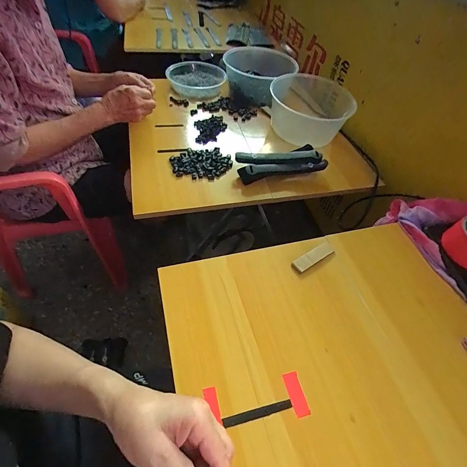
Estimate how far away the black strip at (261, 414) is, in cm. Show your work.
Edge pixels: (222, 424), (291, 403)
Real size: about 8.5 cm
Size in the image = sqrt((291 - 222)^2 + (424 - 403)^2) = 72 px
Focal length: about 280 px
Distance = focal length * real size / size in the image = 280 * 8.5 / 72 = 33.1 cm
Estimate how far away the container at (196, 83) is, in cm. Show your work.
Edge pixels: (166, 78), (227, 78)
Real size: about 19.8 cm
Size in the image = 227 - 166 = 61 px
Distance = focal length * real size / size in the image = 280 * 19.8 / 61 = 90.9 cm
